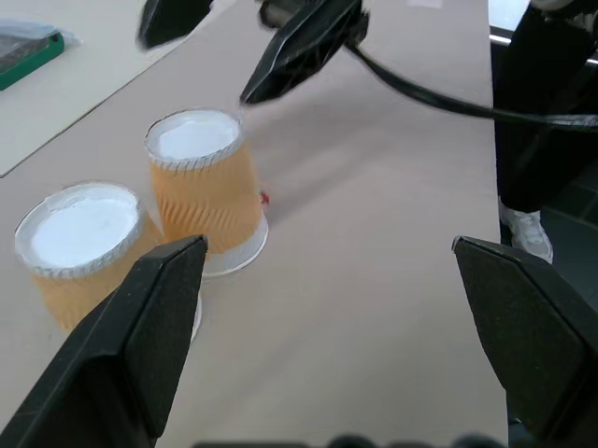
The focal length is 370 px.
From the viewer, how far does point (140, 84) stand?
39.1 centimetres

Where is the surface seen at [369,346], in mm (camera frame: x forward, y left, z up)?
(201, -38, -66)

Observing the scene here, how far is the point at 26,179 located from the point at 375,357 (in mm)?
295

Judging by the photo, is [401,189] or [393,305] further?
[401,189]

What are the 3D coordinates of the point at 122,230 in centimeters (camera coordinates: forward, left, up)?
(15.6, 7.4, -0.2)

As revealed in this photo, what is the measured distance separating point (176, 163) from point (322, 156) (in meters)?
0.151

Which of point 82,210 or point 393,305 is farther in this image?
point 393,305

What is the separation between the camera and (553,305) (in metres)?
0.066

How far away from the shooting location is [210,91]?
374mm

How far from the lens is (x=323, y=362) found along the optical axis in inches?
7.70

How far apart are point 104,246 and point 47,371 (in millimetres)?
102

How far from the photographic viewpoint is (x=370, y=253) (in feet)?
0.800

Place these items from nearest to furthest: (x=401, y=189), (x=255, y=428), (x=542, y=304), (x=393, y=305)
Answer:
(x=542, y=304) → (x=255, y=428) → (x=393, y=305) → (x=401, y=189)

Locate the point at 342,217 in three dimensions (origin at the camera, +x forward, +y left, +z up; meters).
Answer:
(0.264, -0.031, 0.006)

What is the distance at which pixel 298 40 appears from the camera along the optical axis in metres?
0.146

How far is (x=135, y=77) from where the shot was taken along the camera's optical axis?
401mm

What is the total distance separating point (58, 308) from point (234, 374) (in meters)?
0.089

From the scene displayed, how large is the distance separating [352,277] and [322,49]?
0.133 metres

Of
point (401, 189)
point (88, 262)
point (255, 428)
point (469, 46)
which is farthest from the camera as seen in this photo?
point (469, 46)

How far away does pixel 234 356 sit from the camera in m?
0.198

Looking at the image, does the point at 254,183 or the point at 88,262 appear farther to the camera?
the point at 254,183

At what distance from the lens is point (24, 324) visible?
0.210 metres

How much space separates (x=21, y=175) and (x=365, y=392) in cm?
30.6
